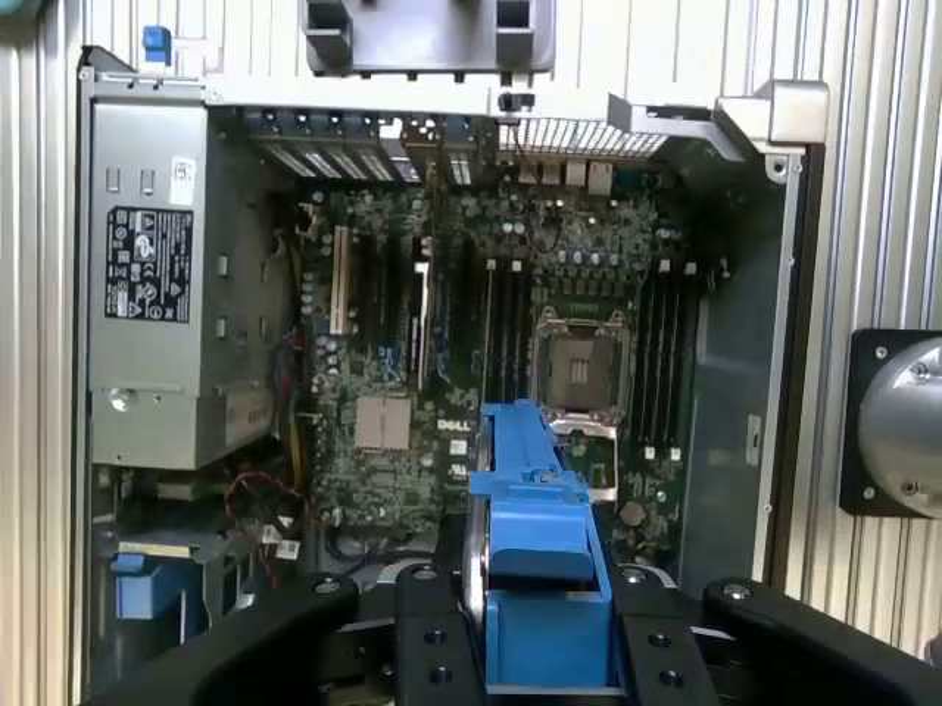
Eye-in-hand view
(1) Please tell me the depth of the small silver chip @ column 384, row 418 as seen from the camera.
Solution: Approximately 47.5 centimeters.
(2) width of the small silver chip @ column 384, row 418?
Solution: Approximately 4.4 centimeters.
